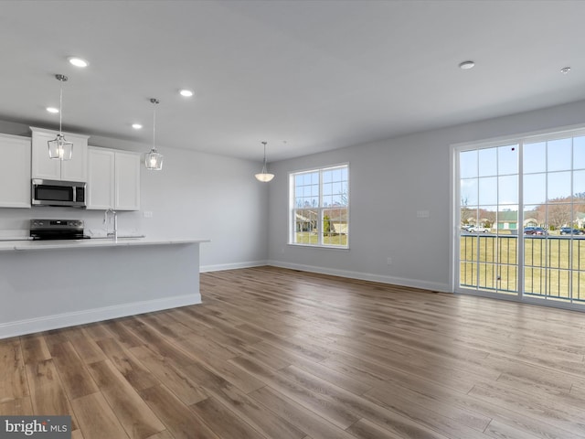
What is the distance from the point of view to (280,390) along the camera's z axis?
6.86 ft

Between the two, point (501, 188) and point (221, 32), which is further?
point (501, 188)

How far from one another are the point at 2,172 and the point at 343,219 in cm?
573

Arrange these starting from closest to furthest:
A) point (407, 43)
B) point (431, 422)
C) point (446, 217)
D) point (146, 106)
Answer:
point (431, 422), point (407, 43), point (146, 106), point (446, 217)

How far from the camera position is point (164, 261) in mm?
4102

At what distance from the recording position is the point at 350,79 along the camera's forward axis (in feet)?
11.2

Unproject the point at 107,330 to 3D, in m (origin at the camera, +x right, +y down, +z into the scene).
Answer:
(-1.91, 1.14, 3.27)

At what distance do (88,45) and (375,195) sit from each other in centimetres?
487

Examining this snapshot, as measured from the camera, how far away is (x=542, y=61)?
9.96ft

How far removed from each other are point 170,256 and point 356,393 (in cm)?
297

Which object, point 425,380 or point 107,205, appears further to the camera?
point 107,205

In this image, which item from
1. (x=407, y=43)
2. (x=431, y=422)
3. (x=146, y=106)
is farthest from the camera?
(x=146, y=106)

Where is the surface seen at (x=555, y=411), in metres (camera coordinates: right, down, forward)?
(1.55, 1.13, 1.87)

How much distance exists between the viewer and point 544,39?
2666mm

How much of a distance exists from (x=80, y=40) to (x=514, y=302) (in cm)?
589

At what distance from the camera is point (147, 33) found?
2.60 meters

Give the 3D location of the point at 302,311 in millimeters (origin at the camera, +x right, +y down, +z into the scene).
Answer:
(119, 1144, 3955)

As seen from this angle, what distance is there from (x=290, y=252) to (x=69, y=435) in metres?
6.20

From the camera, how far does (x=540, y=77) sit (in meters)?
3.36

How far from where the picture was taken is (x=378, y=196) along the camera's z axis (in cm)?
606

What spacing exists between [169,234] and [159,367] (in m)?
4.47

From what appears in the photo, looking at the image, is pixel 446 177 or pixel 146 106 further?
pixel 446 177

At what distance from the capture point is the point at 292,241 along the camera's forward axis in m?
7.82
